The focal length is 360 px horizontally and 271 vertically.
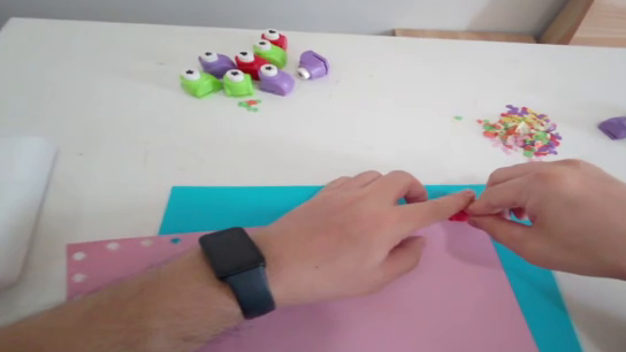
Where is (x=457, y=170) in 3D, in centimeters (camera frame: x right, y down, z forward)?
(13.5, -0.7, 31.7)

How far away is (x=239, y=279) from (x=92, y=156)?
0.225 m

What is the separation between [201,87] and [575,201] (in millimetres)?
341

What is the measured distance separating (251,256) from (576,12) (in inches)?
38.52

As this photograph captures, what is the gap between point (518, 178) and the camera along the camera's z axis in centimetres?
20.2

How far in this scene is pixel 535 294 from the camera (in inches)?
9.59

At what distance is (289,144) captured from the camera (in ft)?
1.129

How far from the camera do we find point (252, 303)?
0.628 ft

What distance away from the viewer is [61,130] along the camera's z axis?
35.6cm

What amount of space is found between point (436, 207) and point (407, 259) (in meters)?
0.053

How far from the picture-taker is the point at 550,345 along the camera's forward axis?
0.736 feet

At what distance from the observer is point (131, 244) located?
11.01 inches

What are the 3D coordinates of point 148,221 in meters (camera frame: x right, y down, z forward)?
(-0.121, 0.046, 0.301)

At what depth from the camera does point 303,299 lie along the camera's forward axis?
0.208 m

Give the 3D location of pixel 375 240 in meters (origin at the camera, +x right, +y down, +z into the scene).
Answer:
(0.037, 0.050, 0.207)

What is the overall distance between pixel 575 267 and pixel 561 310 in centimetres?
10.7

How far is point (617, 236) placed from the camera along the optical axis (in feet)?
0.507
